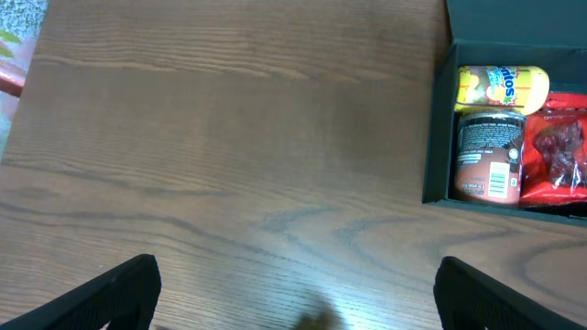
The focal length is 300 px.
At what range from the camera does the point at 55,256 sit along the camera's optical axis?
18.23 inches

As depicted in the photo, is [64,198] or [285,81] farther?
[64,198]

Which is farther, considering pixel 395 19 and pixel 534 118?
pixel 395 19

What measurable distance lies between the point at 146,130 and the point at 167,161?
0.066 metres

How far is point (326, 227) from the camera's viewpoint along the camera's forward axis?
40.2 centimetres

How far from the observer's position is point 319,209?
1.340 ft

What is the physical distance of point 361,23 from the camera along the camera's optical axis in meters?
0.445

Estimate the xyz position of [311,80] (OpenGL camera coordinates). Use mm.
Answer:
(26, 125, -443)

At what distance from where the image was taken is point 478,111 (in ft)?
1.118

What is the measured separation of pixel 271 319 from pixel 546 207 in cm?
36.5

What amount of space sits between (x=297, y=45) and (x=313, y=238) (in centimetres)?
28.5

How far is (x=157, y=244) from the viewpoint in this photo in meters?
0.439

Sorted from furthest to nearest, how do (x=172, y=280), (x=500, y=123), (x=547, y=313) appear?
1. (x=172, y=280)
2. (x=500, y=123)
3. (x=547, y=313)

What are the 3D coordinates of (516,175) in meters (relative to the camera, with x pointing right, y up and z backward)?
(0.237, -0.011, -0.315)

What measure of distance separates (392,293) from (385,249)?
2.10 inches

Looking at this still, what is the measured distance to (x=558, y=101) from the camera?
0.361 m

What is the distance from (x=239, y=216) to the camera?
42.5cm

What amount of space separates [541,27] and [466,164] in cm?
17.2

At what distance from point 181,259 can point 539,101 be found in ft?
1.619

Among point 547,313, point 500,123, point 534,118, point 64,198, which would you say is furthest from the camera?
point 64,198

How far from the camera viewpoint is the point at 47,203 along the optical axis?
0.482 m

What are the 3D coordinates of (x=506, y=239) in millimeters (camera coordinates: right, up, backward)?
(261, -91, -364)
